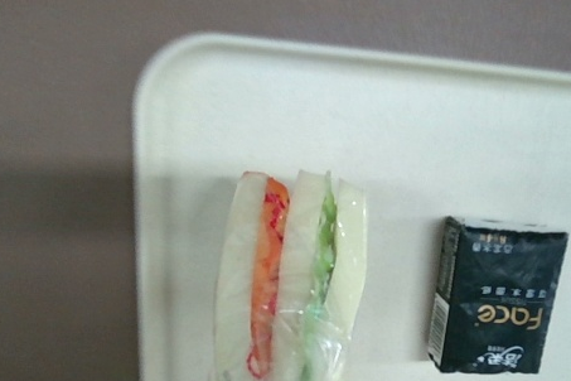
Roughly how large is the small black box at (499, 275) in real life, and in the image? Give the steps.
Real size ~ 7.3 cm
Endpoints: (486, 372), (507, 223)
Size in pixels = sqrt((507 - 486)**2 + (372 - 223)**2) = 150 px
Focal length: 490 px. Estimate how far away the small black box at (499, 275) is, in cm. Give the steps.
Distance from the camera = focal length * real size / size in pixels = 490 * 7.3 / 150 = 23.8 cm
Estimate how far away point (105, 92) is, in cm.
21.2
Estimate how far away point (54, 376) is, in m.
0.241
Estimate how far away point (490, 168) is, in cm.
24.3
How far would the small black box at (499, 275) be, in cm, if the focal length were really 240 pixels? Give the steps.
Distance from the camera = focal length * real size / size in pixels = 240 * 7.3 / 150 = 11.7 cm
